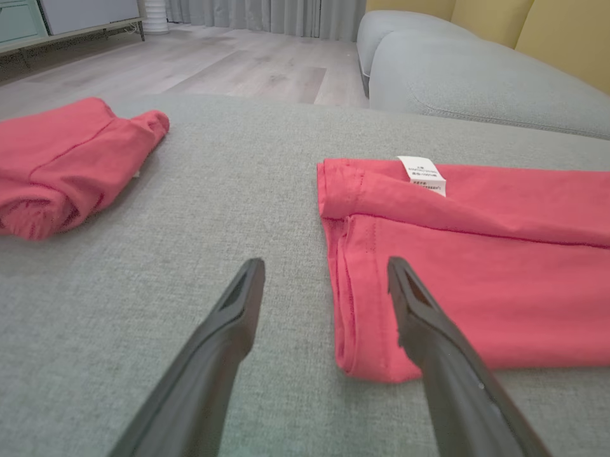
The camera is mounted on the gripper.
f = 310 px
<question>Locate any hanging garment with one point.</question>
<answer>I can't find the hanging garment in this picture.</answer>
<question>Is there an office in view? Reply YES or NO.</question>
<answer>NO.</answer>
